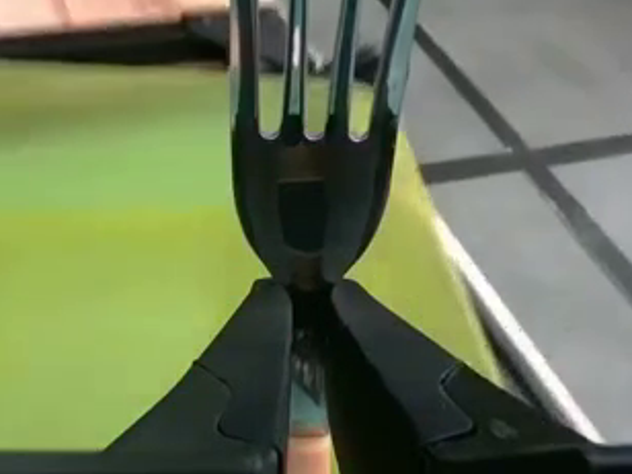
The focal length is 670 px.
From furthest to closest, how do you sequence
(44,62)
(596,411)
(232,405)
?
(596,411) → (44,62) → (232,405)

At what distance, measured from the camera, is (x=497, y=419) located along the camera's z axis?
0.07m

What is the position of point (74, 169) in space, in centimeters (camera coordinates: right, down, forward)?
(-10.6, -3.0, 28.3)

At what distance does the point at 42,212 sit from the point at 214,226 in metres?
0.07

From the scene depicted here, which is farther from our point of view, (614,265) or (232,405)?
(614,265)

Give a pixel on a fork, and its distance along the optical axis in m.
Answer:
(308,144), 0.092 m

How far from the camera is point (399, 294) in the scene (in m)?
0.25

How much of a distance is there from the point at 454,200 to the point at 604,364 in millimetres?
481

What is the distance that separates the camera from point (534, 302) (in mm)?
1478

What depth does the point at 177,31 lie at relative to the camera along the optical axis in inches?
14.27

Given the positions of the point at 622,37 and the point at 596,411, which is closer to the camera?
the point at 596,411

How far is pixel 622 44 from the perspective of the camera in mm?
2334

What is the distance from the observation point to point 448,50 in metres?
2.09

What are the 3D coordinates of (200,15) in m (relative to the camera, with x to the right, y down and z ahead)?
(-0.068, -0.129, 0.377)

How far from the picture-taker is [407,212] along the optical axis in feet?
0.83

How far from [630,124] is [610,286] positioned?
682 millimetres

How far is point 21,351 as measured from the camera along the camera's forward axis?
9.36 inches
